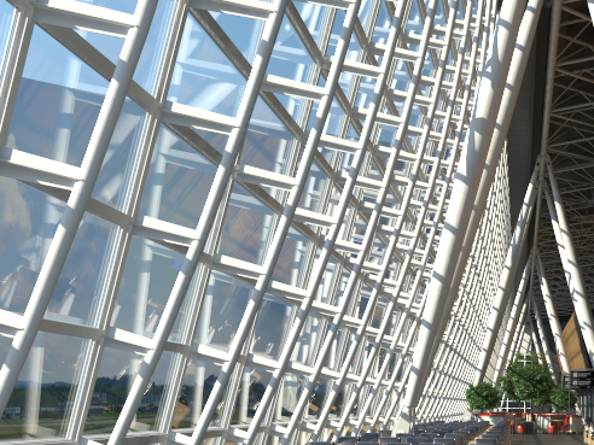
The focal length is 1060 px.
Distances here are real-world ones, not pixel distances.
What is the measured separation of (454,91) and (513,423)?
36.9 meters

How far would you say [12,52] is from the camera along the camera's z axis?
26.1 feet

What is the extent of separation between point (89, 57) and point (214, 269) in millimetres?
4543

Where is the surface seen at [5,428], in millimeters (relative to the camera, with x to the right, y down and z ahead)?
(-2462, 1730, 8903)

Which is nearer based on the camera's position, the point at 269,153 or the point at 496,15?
the point at 269,153

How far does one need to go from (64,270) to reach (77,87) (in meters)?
1.57

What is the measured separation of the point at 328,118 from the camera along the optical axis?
17527 mm

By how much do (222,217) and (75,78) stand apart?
4.37m

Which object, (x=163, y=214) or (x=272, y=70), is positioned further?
(x=272, y=70)

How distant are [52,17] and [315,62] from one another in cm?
832

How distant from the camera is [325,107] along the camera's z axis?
42.8 feet

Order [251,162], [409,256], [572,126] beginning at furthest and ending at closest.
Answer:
1. [572,126]
2. [409,256]
3. [251,162]

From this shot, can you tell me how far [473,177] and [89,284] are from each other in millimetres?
15627

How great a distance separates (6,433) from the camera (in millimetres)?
8942

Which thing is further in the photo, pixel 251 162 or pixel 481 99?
pixel 481 99

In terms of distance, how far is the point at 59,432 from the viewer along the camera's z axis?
32.7 ft

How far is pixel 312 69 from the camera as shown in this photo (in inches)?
625

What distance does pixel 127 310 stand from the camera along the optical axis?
10991 millimetres

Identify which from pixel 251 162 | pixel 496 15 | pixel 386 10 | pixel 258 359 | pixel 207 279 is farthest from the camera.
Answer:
pixel 496 15

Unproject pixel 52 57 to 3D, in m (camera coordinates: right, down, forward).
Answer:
(-1.86, -1.23, 8.54)

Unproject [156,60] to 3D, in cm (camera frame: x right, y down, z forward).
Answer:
(-131, -148, 1046)

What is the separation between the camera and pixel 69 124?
9.01 metres

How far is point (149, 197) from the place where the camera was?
1095 centimetres
